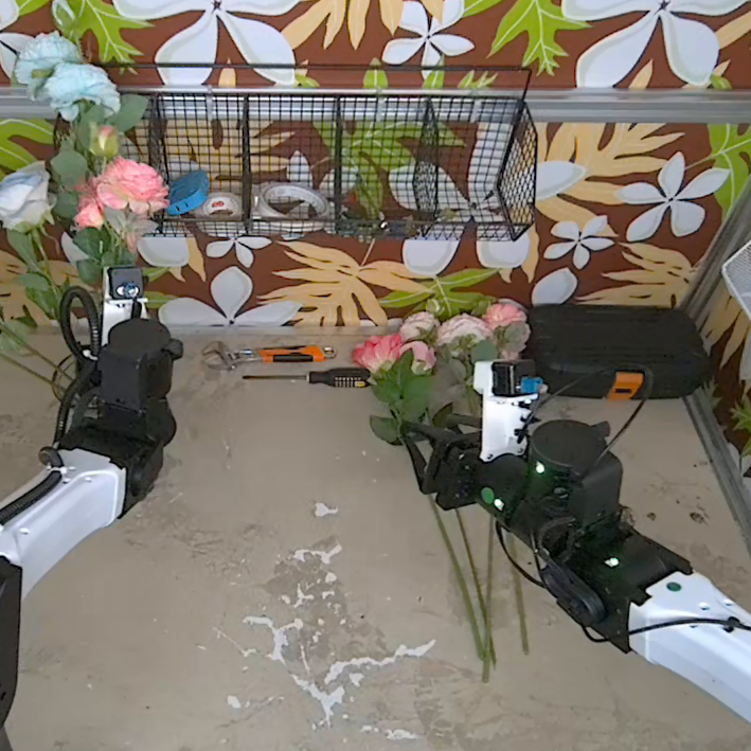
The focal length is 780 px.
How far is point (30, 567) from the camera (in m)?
0.538
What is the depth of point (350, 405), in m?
1.146
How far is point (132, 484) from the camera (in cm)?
68.4
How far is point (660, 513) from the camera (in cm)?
102.9
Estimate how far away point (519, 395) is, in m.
0.686
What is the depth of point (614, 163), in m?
1.032
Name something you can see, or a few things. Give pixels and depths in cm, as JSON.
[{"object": "single pink rose stem", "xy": [419, 329], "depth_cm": 118.0}, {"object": "orange black adjustable wrench", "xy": [214, 352], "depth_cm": 119.7}, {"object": "black zip case", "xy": [628, 350], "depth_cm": 120.3}, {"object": "black yellow screwdriver", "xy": [358, 377], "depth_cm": 114.2}]
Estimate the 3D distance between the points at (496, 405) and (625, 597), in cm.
20.2
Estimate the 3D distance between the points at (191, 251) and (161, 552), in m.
0.451
